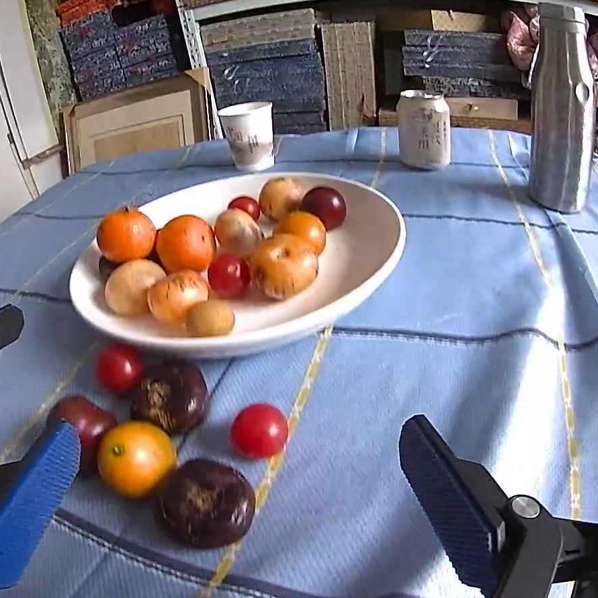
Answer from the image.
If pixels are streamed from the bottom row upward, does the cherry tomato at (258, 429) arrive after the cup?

no

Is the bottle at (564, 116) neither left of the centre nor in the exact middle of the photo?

yes

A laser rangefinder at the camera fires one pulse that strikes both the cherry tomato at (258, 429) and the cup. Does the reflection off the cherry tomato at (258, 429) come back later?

no

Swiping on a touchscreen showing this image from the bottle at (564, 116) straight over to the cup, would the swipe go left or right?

left

